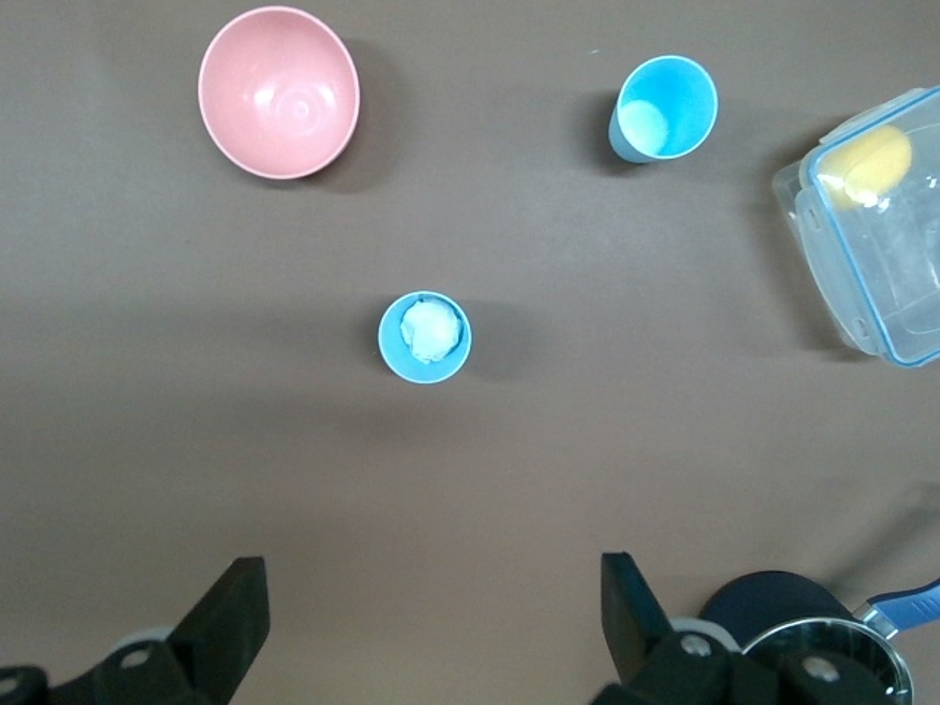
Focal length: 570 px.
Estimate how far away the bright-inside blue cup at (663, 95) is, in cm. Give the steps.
Physical size ≈ 8.6 cm
Edge pixels: (663, 56), (663, 159)
Apparent size = 159 − 56 = 103 px
Depth = focal length × physical size ÷ apparent size = 570 × 8.6 ÷ 103 = 47.6 cm
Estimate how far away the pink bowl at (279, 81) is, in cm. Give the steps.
Physical size ≈ 13.2 cm
Edge pixels: (199, 92), (359, 92)
Apparent size = 359 − 199 = 160 px
Depth = focal length × physical size ÷ apparent size = 570 × 13.2 ÷ 160 = 47.0 cm
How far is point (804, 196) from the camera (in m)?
0.459
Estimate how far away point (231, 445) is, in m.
0.570
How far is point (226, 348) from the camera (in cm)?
55.4
